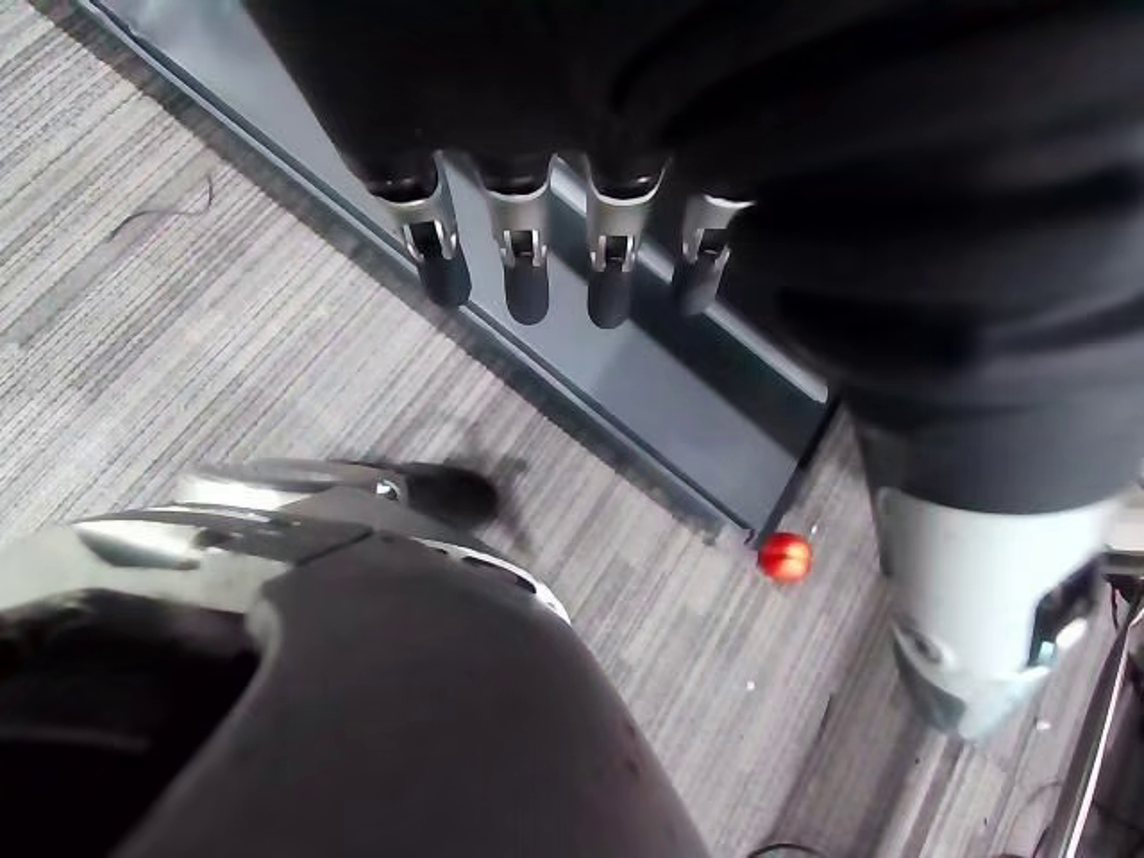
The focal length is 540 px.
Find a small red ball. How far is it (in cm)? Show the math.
Location: (783, 555)
Endpoints: (758, 557), (810, 557)
Size in pixels = 810 − 758 = 52 px
Actual size ≈ 5.9 cm
Distance from the camera = focal length × actual size / size in pixels = 540 × 5.9 / 52 = 61.3 cm
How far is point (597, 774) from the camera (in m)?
0.116
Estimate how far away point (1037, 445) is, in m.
0.105
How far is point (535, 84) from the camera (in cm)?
7.4
